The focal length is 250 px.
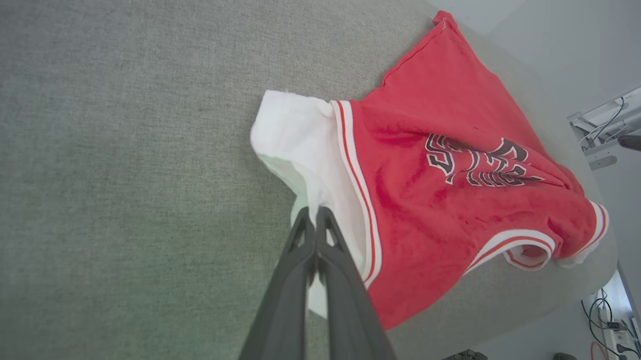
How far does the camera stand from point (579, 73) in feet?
2.878

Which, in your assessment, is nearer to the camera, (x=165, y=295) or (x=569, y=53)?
(x=165, y=295)

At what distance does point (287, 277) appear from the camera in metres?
0.068

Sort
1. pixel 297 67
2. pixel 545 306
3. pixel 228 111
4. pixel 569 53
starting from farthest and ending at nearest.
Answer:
pixel 569 53 → pixel 545 306 → pixel 297 67 → pixel 228 111

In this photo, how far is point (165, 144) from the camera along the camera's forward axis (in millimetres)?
138

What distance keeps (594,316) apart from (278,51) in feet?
5.381

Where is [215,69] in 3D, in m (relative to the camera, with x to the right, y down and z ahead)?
(-0.073, -0.081, 0.162)

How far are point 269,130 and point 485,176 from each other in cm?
21.4

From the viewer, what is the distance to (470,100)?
285 mm

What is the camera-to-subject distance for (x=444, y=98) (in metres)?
0.259

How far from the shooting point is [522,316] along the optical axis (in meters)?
0.254

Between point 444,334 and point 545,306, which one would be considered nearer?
point 444,334

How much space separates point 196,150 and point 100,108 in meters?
0.053

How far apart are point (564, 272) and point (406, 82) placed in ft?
1.087

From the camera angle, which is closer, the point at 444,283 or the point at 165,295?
the point at 165,295

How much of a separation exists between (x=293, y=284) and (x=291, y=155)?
0.101m

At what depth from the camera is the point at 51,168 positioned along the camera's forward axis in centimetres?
11.3

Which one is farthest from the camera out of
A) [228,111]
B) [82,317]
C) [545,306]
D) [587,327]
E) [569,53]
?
[587,327]

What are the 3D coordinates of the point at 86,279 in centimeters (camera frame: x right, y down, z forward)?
(-11.3, 4.3, 11.1)

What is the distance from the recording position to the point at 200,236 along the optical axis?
13.6cm

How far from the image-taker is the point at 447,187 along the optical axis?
0.706 feet

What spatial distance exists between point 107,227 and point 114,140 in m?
0.047

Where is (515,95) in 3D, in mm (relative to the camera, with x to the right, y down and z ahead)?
(311, -154, 388)
